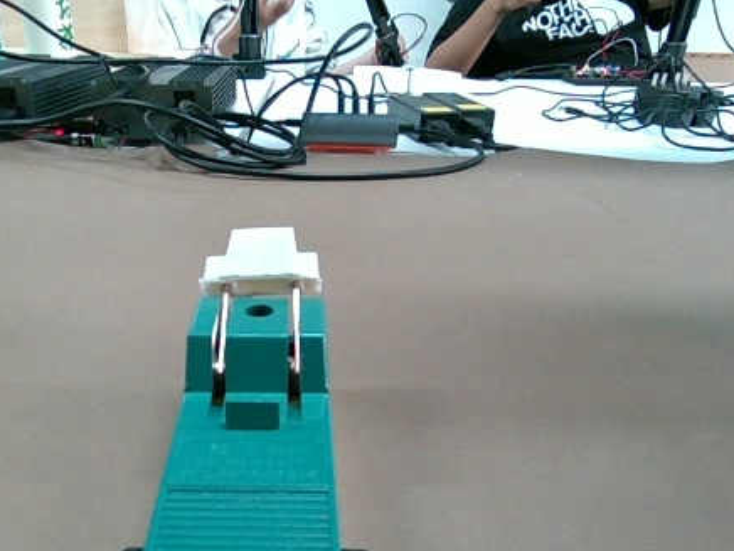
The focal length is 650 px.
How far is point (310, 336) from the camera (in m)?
0.188
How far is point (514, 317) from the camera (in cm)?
30.5
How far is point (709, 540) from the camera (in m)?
0.183
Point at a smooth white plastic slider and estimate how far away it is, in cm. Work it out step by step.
Position in the image: (261, 262)
Edges: (206, 264), (317, 258)
Size in the image = sqrt((317 - 206)^2 + (264 - 258)^2) = 111 px
True size ≈ 3.7 cm
Distance from the camera = focal length * true size / size in the image = 650 * 3.7 / 111 = 21.7 cm
